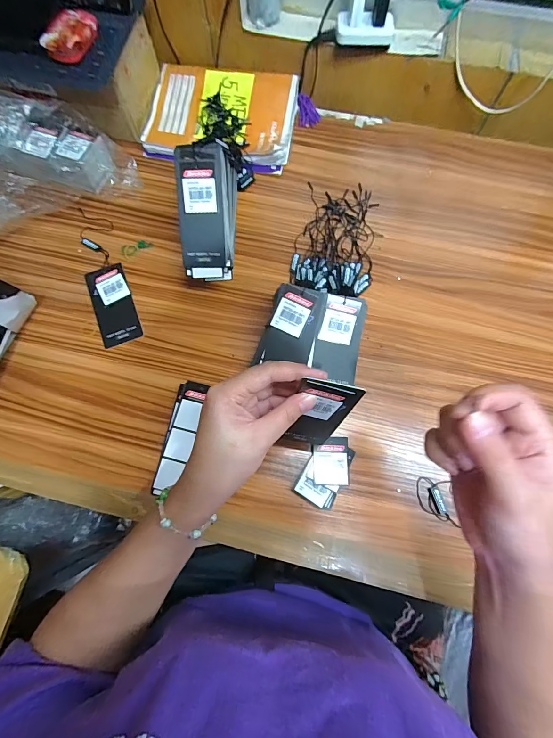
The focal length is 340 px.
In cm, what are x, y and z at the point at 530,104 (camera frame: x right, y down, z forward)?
(35.5, -36.9, 48.1)

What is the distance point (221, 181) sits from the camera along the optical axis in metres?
0.368

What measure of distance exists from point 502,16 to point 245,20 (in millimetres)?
336

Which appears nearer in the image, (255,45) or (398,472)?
(398,472)

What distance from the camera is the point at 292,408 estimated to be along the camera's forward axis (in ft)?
0.845

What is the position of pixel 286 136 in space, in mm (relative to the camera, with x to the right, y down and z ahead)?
(14, -329, 488)

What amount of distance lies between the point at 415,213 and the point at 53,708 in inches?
23.38

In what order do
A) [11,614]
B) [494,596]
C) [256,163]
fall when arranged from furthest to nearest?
1. [256,163]
2. [11,614]
3. [494,596]

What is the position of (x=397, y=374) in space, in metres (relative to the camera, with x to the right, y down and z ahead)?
(0.142, 0.006, 0.404)

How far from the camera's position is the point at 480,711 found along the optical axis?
26.7 cm

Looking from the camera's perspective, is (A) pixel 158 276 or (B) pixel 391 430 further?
(A) pixel 158 276

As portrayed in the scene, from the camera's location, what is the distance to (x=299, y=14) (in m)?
0.465

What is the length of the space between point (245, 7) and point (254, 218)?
27.1cm

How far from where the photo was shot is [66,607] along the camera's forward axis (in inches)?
10.95

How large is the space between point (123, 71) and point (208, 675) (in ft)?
2.029

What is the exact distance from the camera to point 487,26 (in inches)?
17.87

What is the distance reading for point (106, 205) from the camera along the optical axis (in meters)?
0.477

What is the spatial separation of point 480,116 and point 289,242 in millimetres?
349

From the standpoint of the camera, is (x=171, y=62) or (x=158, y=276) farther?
(x=171, y=62)

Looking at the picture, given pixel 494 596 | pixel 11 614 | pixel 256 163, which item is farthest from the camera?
pixel 256 163

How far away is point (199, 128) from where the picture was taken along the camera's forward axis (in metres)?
0.493

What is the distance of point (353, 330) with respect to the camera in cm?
38.1

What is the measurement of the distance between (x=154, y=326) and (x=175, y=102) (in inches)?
13.67
